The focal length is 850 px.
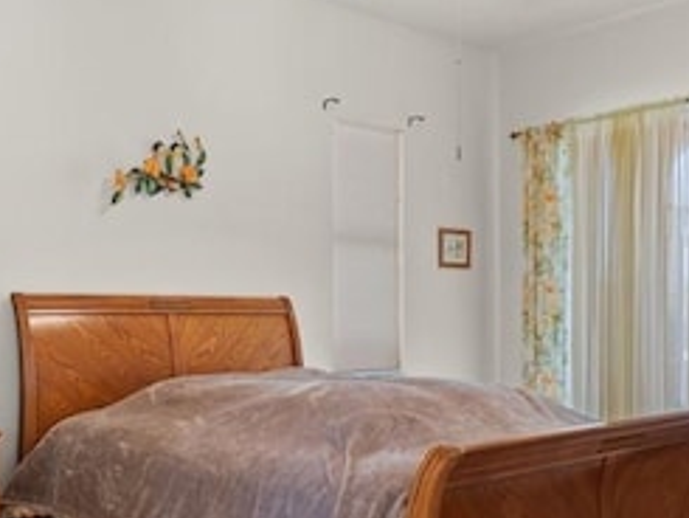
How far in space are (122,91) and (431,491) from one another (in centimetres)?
299

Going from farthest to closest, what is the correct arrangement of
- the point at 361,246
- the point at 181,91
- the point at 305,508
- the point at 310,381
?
the point at 361,246 → the point at 181,91 → the point at 310,381 → the point at 305,508

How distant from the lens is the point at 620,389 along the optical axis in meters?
5.47

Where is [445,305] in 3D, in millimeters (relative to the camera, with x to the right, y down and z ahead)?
(650, 326, 5935)

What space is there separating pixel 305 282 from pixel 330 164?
29.4 inches

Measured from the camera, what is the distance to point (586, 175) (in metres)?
5.76

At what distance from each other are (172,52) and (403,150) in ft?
6.03

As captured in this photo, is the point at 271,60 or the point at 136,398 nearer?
the point at 136,398

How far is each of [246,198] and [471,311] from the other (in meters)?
2.10

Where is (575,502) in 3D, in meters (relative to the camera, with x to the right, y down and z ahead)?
(0.61, 0.66, 2.39)

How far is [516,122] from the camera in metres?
6.20

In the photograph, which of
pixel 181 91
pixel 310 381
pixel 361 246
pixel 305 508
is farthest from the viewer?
pixel 361 246

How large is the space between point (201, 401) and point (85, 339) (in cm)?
89

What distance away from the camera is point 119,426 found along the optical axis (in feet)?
10.6

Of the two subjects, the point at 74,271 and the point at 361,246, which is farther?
the point at 361,246

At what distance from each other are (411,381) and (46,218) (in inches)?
73.5

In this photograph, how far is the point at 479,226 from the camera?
6233 mm

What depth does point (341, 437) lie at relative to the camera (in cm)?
253

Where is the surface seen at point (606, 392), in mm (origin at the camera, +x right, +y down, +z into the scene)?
(1574, 840, 5541)

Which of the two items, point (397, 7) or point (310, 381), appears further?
point (397, 7)

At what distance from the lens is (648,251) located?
542cm

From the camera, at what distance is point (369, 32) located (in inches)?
217

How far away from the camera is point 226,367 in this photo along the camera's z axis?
4.39 m
